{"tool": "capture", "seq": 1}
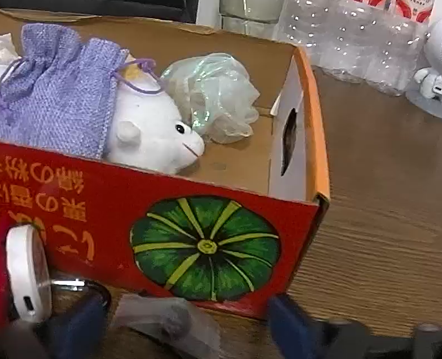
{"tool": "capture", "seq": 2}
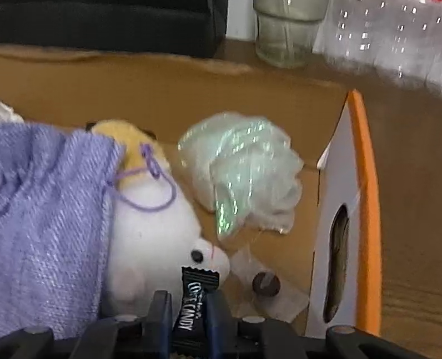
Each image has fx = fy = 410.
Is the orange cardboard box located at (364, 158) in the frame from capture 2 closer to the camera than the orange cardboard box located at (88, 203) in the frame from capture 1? Nope.
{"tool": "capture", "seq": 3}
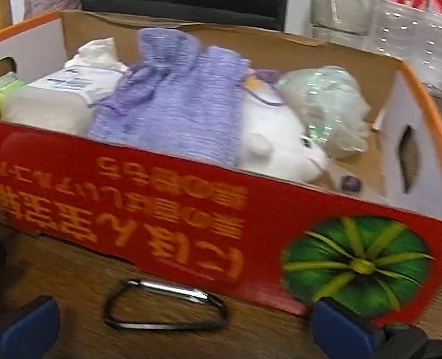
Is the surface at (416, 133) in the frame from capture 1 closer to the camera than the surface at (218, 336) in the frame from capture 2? Nope.
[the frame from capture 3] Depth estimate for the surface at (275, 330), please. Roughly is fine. 17 centimetres.
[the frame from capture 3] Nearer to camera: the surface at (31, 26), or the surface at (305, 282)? The surface at (305, 282).
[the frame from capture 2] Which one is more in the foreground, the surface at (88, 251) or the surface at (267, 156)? The surface at (88, 251).
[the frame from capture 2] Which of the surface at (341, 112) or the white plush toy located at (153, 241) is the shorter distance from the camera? The white plush toy located at (153, 241).
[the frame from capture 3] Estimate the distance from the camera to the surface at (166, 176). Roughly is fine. 15 centimetres.
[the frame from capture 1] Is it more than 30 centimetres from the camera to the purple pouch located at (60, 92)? Nope.
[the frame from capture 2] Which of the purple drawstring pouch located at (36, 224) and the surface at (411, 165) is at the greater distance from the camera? The surface at (411, 165).
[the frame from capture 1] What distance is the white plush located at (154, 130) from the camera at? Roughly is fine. 23 centimetres.
